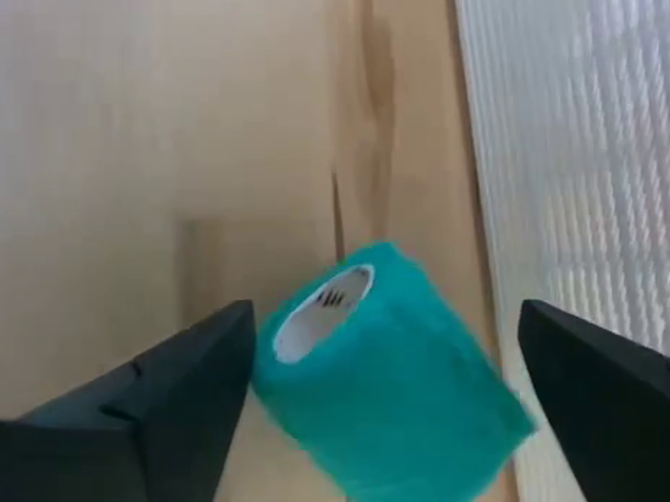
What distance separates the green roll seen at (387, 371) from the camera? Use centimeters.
~9 centimeters

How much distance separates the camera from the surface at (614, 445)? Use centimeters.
~7 centimeters

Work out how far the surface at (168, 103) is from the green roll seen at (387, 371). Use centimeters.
~9 centimeters

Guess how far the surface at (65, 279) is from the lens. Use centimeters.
~11 centimeters

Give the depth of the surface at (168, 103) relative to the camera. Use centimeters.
~12 centimeters

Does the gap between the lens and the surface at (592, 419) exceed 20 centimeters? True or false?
false

